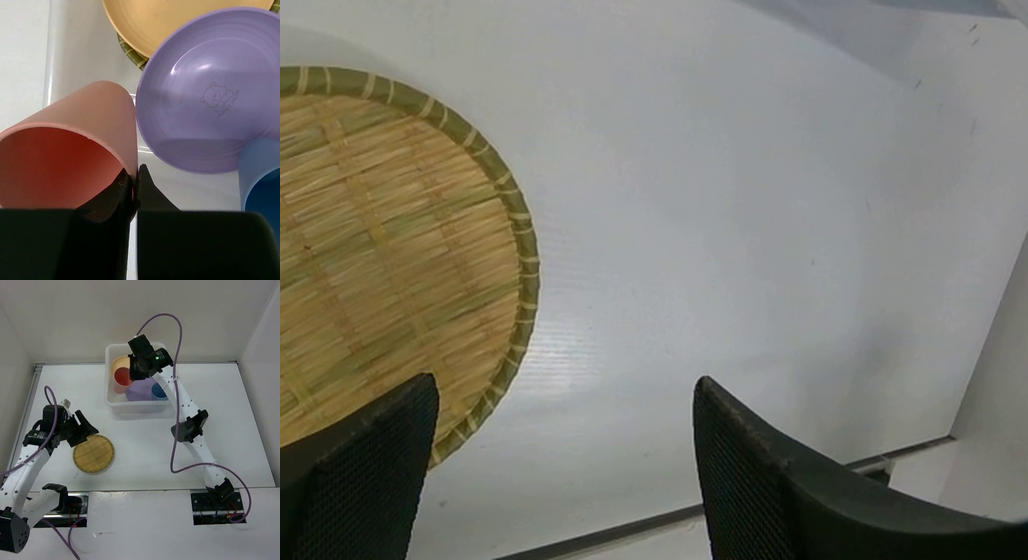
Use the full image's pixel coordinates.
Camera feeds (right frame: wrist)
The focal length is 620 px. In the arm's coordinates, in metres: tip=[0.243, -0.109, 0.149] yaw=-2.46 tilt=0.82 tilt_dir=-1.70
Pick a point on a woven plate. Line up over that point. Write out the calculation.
Woven plate: pixel (290, 262)
Going straight down, the gripper lands at: (374, 264)
Gap right in the picture ≈ -0.031 m
Gap up in the picture ≈ 0.006 m
Picture right, in the arm's axes = (cos(yaw), sin(yaw)) = (cos(-2.46), sin(-2.46)) = (-0.777, -0.630)
Picture up, in the arm's axes = (-sin(yaw), cos(yaw)) = (0.630, -0.777)
Move = gap right × picture right + gap up × picture up = -0.031 × (-0.777, -0.630) + 0.006 × (0.630, -0.777) = (0.028, 0.015) m
Goal = tip + move = (0.243, -0.109) + (0.028, 0.015) = (0.271, -0.094) m
Length of the move = √(0.028² + 0.015²) = 0.032 m
Lined up before the move (within 0.02 m)? 0.032 ≥ 0.02, so no
